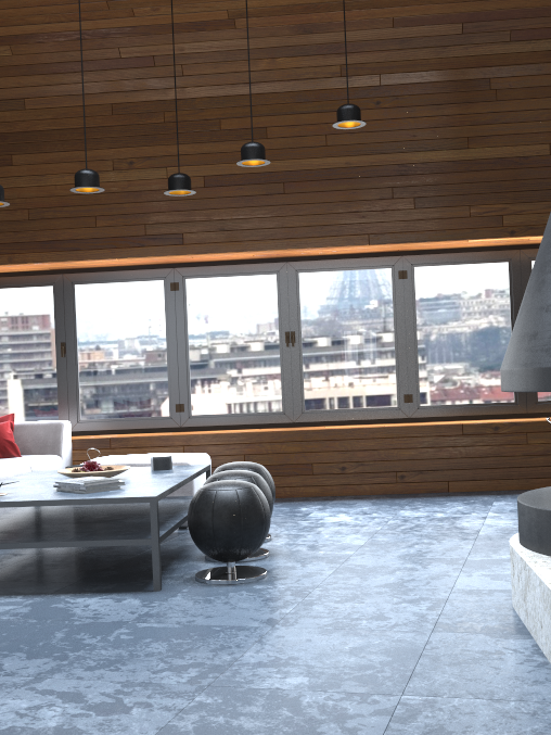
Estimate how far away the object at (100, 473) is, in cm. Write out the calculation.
Opposite edges: (58, 470), (128, 469)
True size ≈ 38.5 cm
Size in pixels = √((128 - 58)² + (470 - 469)²) = 70 px
Focal length ≈ 960 px
Distance from the camera = focal length · true size / size in pixels = 960 · 38.5 / 70 = 528.0 cm
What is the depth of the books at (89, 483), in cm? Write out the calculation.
Opposite edges: (54, 483), (124, 483)
True size ≈ 35.0 cm
Size in pixels = 124 - 54 = 70 px
Distance from the camera = focal length · true size / size in pixels = 960 · 35.0 / 70 = 480.0 cm
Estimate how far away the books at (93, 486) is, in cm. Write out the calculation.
Opposite edges: (55, 487), (125, 482)
True size ≈ 35.0 cm
Size in pixels = √((125 - 55)² + (487 - 482)²) = 70 px
Distance from the camera = focal length · true size / size in pixels = 960 · 35.0 / 70 = 480.0 cm
